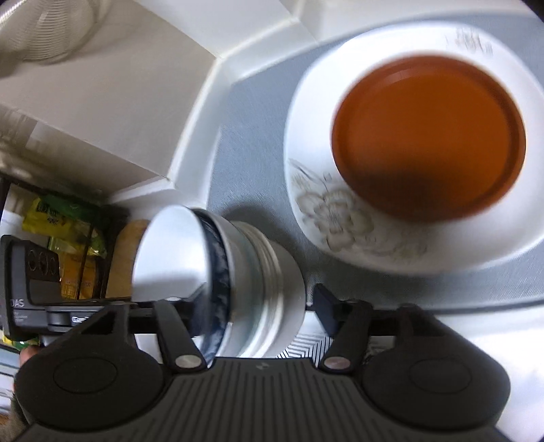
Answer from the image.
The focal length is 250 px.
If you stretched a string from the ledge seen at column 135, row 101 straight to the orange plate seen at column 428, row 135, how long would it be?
31.3 cm
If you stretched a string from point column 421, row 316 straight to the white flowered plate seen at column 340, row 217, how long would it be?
10.5 cm
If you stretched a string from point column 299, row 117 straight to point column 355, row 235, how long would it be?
11.8 cm
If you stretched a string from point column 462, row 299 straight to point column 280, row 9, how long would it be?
37.0 cm
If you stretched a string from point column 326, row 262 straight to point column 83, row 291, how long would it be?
51.8 cm
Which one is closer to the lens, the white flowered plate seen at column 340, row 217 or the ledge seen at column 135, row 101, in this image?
the white flowered plate
